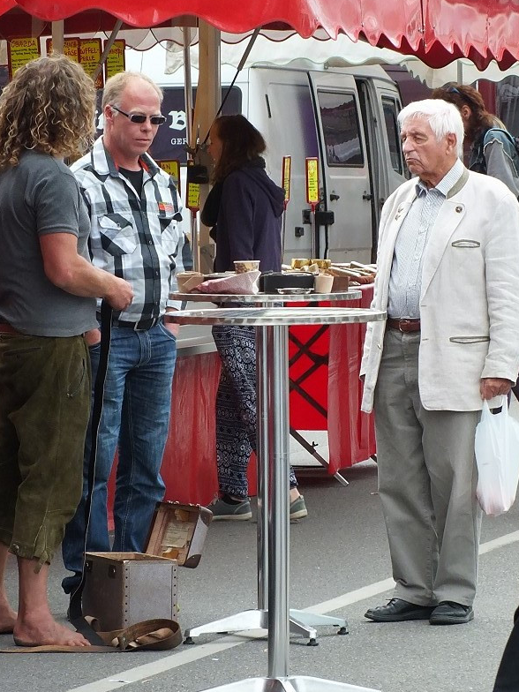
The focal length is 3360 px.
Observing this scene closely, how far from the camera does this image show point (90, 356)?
12.6 metres

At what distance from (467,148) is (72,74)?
23.4 ft

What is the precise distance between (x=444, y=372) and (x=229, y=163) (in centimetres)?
504

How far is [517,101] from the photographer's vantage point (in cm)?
4124

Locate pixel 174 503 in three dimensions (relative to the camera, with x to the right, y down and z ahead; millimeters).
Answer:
(-329, 609, 12976)

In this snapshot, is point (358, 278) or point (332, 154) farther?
point (332, 154)

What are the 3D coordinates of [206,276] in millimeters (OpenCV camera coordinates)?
(-193, -255, 12350)

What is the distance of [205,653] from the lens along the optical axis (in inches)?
468

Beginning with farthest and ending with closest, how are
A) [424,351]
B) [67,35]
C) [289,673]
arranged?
[67,35], [424,351], [289,673]

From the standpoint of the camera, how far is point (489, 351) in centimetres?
1258

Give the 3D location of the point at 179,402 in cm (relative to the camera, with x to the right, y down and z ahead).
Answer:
(-40, 28, 1690)

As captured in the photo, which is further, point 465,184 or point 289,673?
point 465,184

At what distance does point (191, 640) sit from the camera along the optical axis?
12.2 meters

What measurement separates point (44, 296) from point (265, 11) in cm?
329

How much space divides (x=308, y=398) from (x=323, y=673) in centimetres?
753

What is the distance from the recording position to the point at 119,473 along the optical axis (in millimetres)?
13466

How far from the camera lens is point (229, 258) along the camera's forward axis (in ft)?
56.3

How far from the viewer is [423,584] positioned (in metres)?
13.0

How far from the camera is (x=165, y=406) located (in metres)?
13.3

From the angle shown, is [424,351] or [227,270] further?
[227,270]

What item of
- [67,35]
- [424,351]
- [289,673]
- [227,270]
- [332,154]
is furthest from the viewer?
[332,154]

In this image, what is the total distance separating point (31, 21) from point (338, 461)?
5.04 metres

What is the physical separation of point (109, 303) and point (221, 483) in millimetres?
5320
